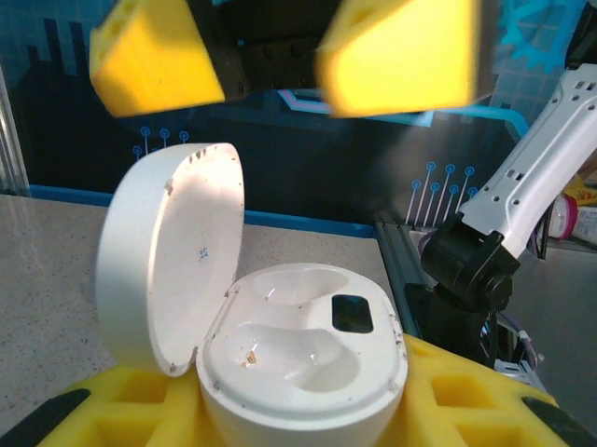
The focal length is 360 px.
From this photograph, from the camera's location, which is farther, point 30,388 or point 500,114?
point 500,114

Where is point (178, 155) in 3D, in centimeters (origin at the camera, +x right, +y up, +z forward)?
(-2.0, 1.1, 6.2)

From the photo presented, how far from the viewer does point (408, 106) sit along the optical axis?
0.085 meters

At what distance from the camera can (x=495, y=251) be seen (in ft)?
1.136

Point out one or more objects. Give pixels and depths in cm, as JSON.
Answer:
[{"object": "open white charging case", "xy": [303, 359], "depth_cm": 6.3}]

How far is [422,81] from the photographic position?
0.082 meters

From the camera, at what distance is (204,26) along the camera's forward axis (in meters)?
0.158

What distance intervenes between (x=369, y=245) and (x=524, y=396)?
0.583m

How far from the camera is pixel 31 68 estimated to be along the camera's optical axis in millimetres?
633

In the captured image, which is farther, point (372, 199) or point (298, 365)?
point (372, 199)

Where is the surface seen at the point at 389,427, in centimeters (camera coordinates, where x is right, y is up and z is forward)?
(1.6, -3.6, 6.2)

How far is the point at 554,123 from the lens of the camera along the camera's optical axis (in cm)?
34.9

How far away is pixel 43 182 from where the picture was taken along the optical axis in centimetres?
73.3

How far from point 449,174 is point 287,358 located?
26.85 inches

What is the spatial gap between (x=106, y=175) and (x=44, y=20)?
0.273 metres

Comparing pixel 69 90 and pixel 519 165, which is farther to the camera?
pixel 69 90

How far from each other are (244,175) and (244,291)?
2.081 ft

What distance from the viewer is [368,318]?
0.241ft
